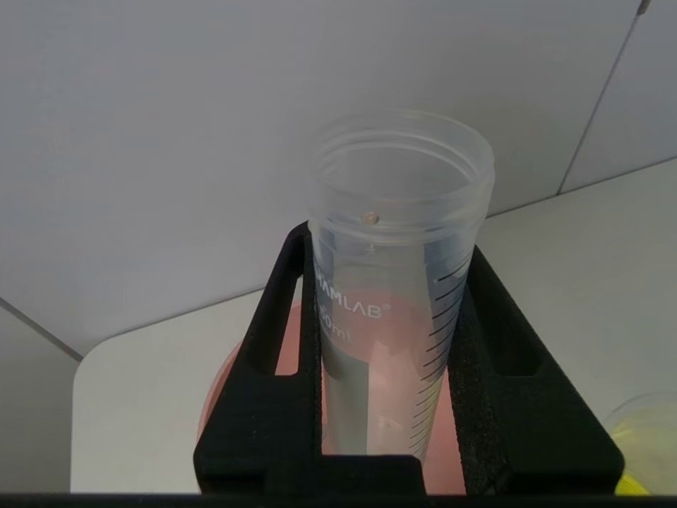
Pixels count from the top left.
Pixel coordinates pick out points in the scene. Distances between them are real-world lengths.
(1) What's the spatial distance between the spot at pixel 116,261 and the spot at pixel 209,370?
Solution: 98 mm.
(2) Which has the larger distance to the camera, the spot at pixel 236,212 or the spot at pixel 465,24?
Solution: The spot at pixel 236,212.
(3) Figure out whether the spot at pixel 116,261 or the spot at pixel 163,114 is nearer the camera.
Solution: The spot at pixel 163,114.
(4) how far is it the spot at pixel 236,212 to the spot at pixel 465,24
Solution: 163 mm.
